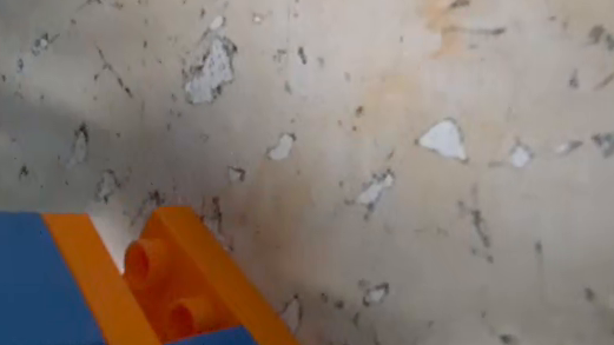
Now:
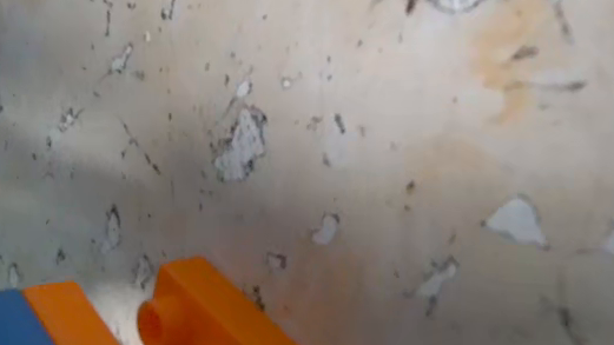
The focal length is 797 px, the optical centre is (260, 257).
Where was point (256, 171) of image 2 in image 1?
[223, 95]
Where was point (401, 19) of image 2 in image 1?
out of view
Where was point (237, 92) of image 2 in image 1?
[211, 24]
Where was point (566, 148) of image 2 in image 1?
[486, 81]
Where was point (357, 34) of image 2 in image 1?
out of view
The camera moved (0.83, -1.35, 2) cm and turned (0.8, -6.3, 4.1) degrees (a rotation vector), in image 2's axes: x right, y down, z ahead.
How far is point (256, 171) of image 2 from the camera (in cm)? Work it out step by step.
In image 1: (223, 95)
Lens distortion: small, but non-square pixels can throw off triangulation
Depth by eye ≈ 13.2 cm
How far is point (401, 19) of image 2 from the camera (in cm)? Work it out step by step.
In image 1: out of view, so can't triangulate
Depth by eye ≈ 10.7 cm
